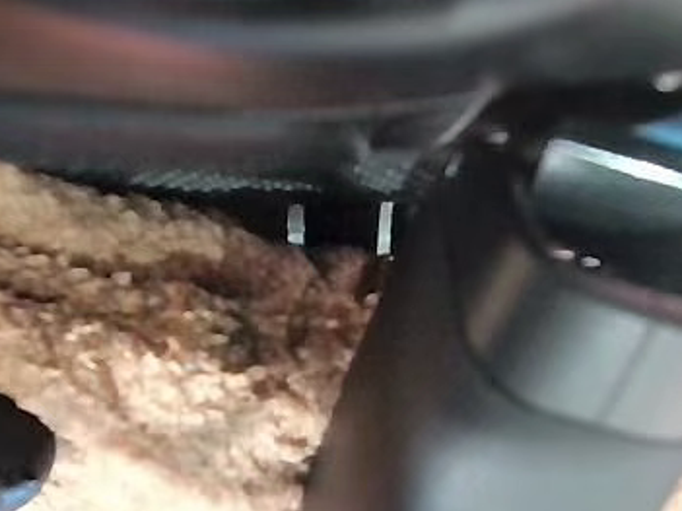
If you measured from the camera, would the spot at (614,405) or the spot at (243,484) be closer? Answer: The spot at (614,405).
Does the spot at (438,274) fall at a range of less than 2 inches from the camera? Answer: No.
Depth reading at the spot at (236,335)? A rough figure will do. Spell it out. Answer: Three inches.
I need the actual distance from the spot at (236,335) to the spot at (614,405), not the on-screen one. A rough figure will do. Spell it out. Answer: Two inches.
How far is the spot at (57,232) to the spot at (438,274)? A rough figure will do. Spell it out. Answer: Two inches.
Say the depth of the spot at (57,232). A rough figure will do. Spell it out. Answer: Three inches.
Does the spot at (473,463) lie beyond 1 inch of the camera? Answer: Yes.
